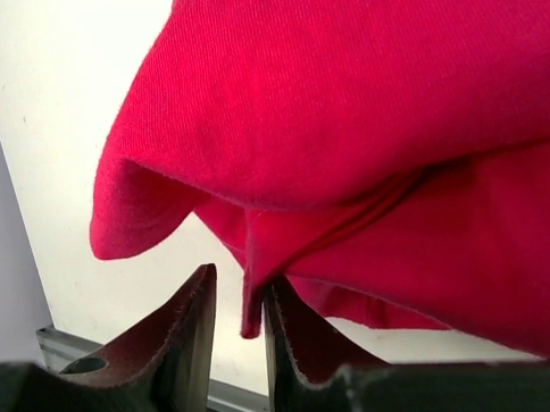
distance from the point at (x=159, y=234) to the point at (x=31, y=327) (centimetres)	47
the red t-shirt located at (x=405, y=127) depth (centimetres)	8
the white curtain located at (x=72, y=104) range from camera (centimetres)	White curtain not found.
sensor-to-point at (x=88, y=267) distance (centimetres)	41
